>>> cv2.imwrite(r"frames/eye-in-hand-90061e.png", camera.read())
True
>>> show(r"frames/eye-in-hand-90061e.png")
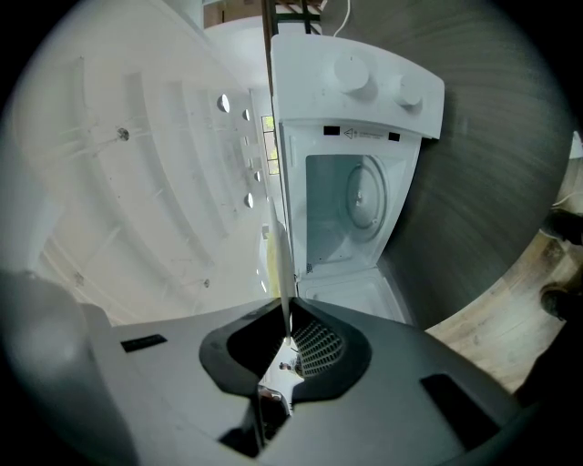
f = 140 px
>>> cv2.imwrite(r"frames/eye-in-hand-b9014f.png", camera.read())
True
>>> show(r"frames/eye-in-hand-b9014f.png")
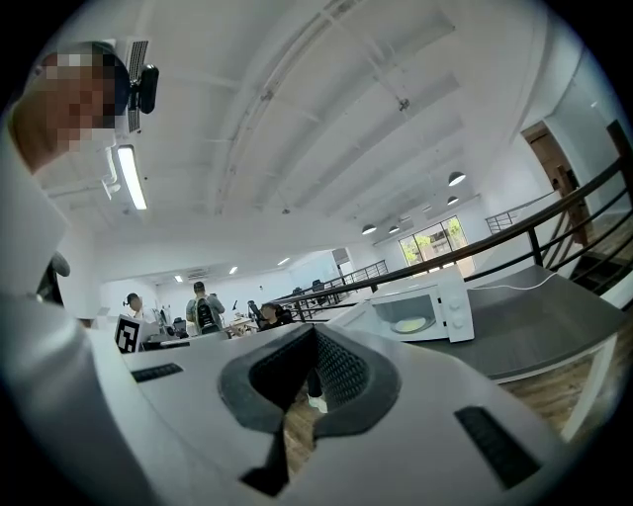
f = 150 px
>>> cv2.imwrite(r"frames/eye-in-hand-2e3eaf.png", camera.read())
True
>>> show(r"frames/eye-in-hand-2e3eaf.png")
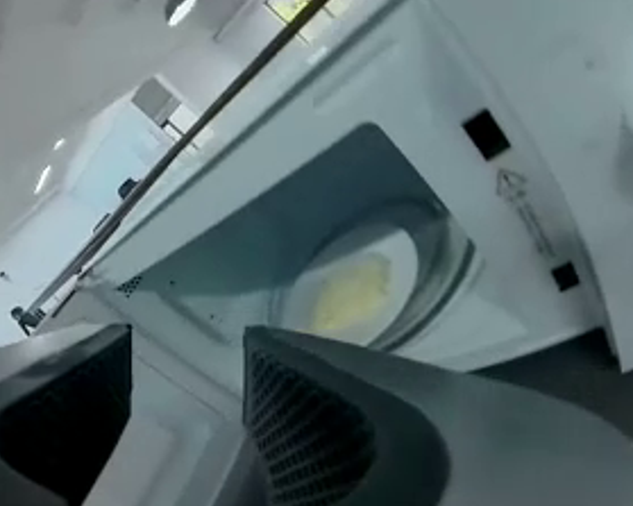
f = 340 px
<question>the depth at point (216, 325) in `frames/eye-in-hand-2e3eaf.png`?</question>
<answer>about 0.40 metres</answer>
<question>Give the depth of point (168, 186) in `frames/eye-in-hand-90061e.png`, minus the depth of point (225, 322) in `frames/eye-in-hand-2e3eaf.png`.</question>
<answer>2.31 metres</answer>
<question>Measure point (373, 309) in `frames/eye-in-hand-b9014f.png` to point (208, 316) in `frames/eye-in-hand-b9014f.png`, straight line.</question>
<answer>about 2.58 metres</answer>
